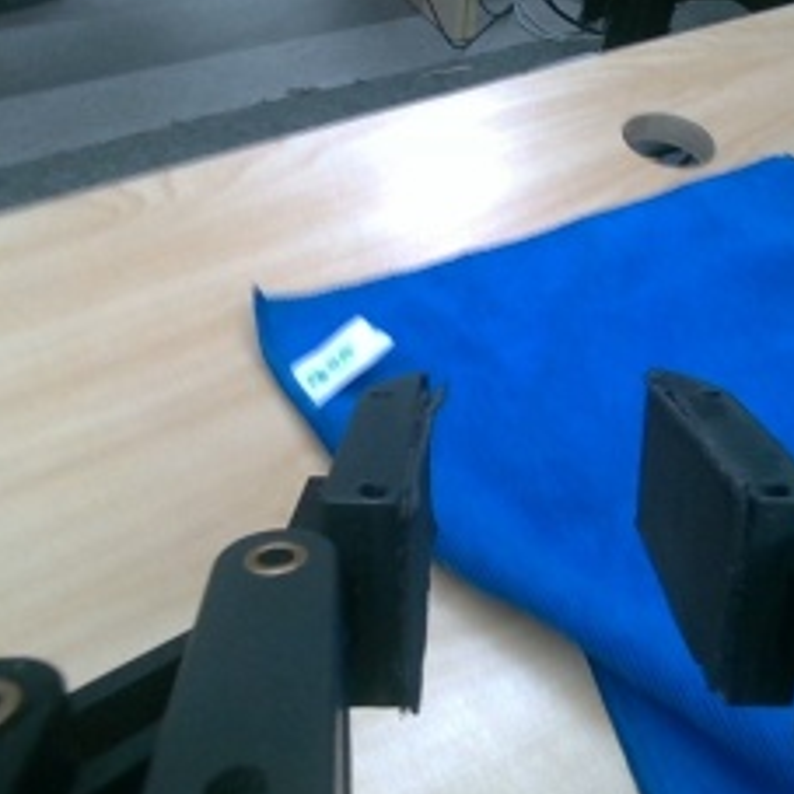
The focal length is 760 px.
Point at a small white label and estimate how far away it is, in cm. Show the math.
Pixel: (341, 362)
Edges: (301, 389), (378, 329)
Span in the image = √((378 − 301)² + (389 − 329)²) = 98 px
Physical span ≈ 3.7 cm
Distance from the camera = focal length × physical span ÷ span in the image = 760 × 3.7 ÷ 98 = 28.7 cm
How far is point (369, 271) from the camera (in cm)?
31.3
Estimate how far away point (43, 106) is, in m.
1.330
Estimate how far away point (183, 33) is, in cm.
151.6
